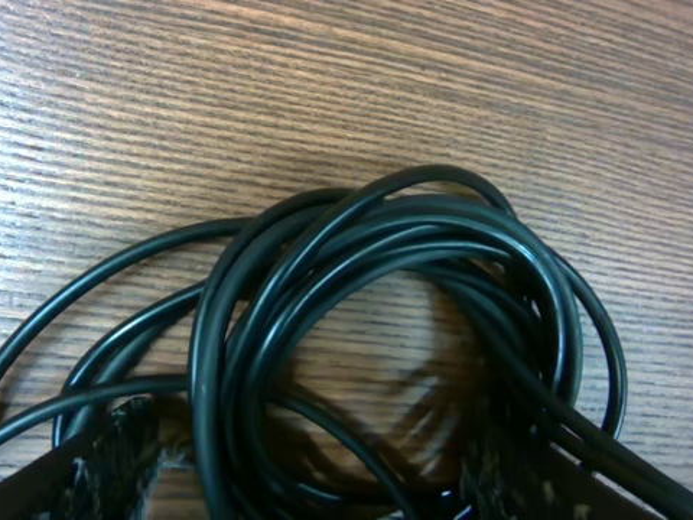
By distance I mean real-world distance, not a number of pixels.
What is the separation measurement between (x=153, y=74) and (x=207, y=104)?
1.2 centimetres

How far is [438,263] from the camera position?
0.332 ft

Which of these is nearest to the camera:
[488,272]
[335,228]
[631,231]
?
[335,228]

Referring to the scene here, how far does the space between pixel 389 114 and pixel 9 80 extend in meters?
0.079

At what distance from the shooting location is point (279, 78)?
10.3 centimetres

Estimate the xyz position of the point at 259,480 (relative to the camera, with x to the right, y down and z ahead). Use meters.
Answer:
(-0.017, 0.043, 0.091)

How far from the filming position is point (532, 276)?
0.097 meters

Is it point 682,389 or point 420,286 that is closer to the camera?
point 420,286

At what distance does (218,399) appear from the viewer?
0.264ft

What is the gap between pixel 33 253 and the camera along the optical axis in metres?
0.089

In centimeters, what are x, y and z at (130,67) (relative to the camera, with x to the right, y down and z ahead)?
(-4.5, -4.0, 9.4)

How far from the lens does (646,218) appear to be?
13.3 cm

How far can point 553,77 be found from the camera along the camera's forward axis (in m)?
0.123

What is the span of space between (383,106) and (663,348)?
0.344 ft

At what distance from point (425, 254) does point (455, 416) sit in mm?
48

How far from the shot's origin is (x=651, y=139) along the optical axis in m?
0.133

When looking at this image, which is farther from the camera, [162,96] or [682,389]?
[682,389]
